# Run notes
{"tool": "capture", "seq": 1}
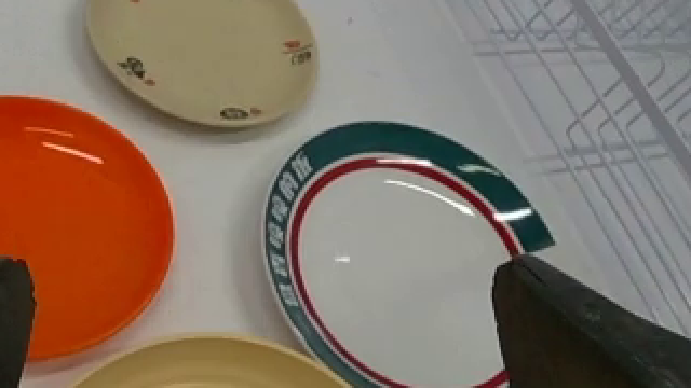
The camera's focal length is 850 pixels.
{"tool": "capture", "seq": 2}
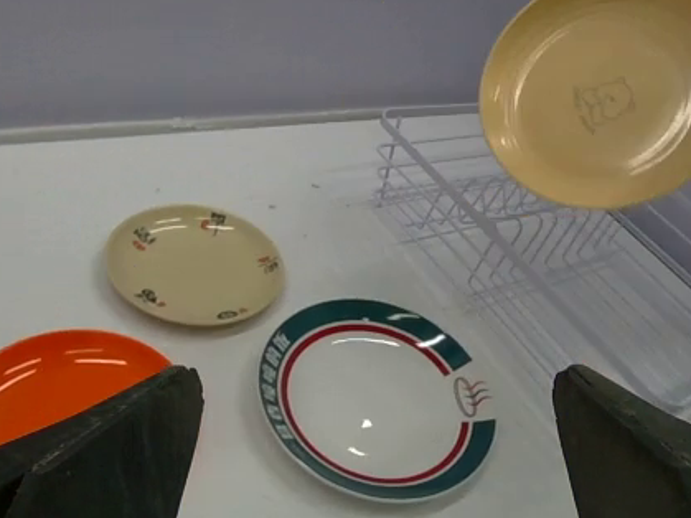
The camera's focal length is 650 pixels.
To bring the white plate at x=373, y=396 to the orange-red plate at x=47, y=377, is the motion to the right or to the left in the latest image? left
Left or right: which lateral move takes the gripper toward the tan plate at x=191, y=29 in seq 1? left
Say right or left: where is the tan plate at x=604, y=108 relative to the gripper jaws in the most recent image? right
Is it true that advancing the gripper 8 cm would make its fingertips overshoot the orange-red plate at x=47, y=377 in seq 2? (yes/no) no
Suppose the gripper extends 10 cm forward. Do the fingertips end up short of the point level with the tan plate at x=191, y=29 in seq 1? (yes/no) yes
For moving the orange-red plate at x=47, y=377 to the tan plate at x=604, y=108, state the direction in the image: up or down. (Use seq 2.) up
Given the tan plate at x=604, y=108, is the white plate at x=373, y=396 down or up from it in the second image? down
